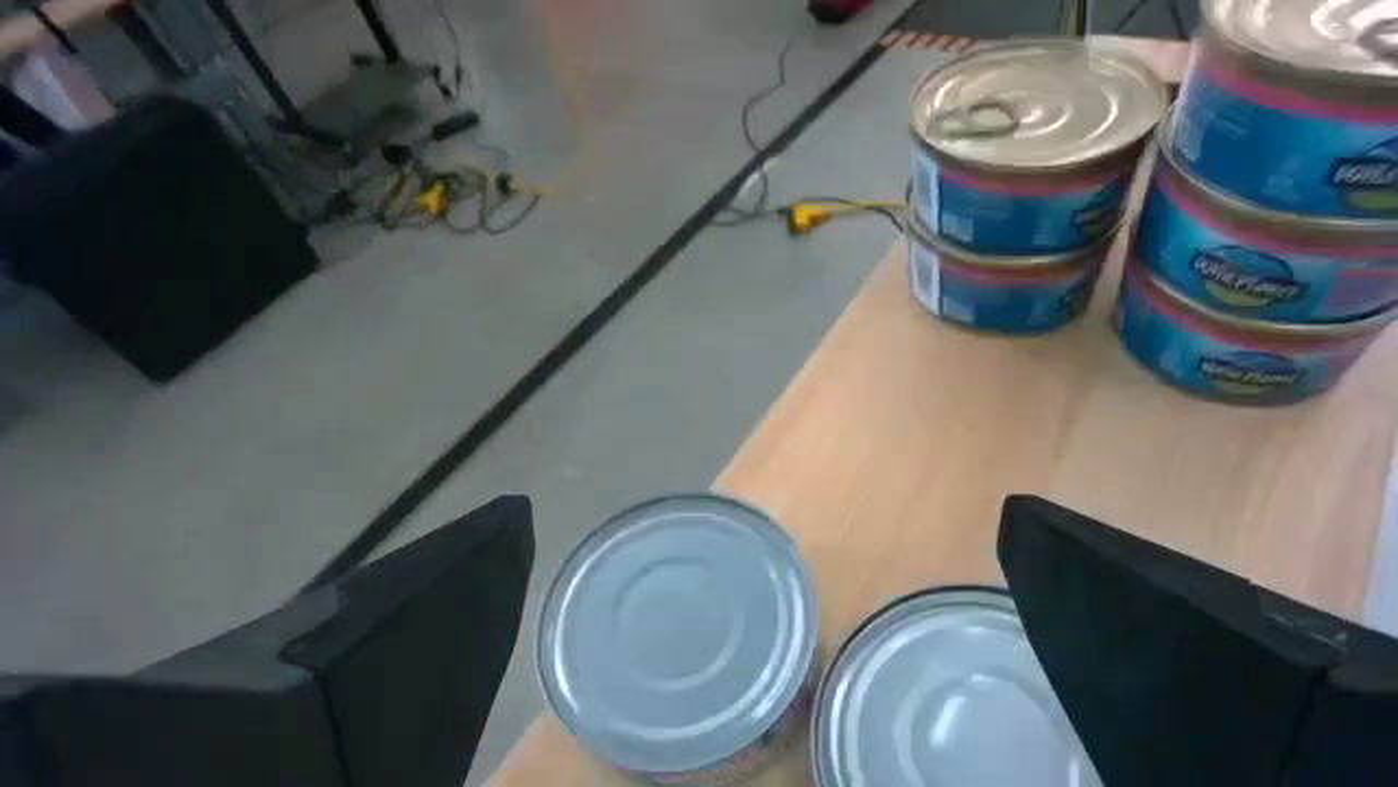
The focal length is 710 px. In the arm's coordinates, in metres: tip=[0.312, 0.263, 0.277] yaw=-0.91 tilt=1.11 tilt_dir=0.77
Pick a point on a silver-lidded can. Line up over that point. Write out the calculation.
Silver-lidded can: at (678, 641)
Where the gripper would land: (828, 725)
Error right in the picture ≈ -0.037 m
Error up in the picture ≈ 0.024 m
Picture right, in the arm's axes = (cos(yaw), sin(yaw)) = (cos(-0.91), sin(-0.91)) = (0.614, -0.790)
Picture up, in the arm's axes = (-sin(yaw), cos(yaw)) = (0.790, 0.614)
Move = error right × picture right + error up × picture up = -0.037 × (0.614, -0.790) + 0.024 × (0.790, 0.614) = (-0.004, 0.044) m
Goal = tip + move = (0.312, 0.263) + (-0.004, 0.044) = (0.308, 0.307) m
Length of the move = √((-0.004)² + 0.044²) = 0.044 m
Lined up to begin with (within 0.02 m)? 0.044 ≥ 0.02, so no
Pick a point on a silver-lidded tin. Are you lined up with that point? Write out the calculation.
Silver-lidded tin: at (940, 711)
Where the gripper would land: (828, 725)
Error right in the picture ≈ 0.028 m
Error up in the picture ≈ 0.001 m
Picture right, in the arm's axes = (cos(yaw), sin(yaw)) = (cos(-0.91), sin(-0.91)) = (0.614, -0.790)
Picture up, in the arm's axes = (-sin(yaw), cos(yaw)) = (0.790, 0.614)
Move = error right × picture right + error up × picture up = 0.028 × (0.614, -0.790) + 0.001 × (0.790, 0.614) = (0.018, -0.022) m
Goal = tip + move = (0.312, 0.263) + (0.018, -0.022) = (0.330, 0.241) m
Length of the move = √(0.018² + (-0.022)²) = 0.028 m
Lined up (within 0.02 m)? 0.028 ≥ 0.02, so no
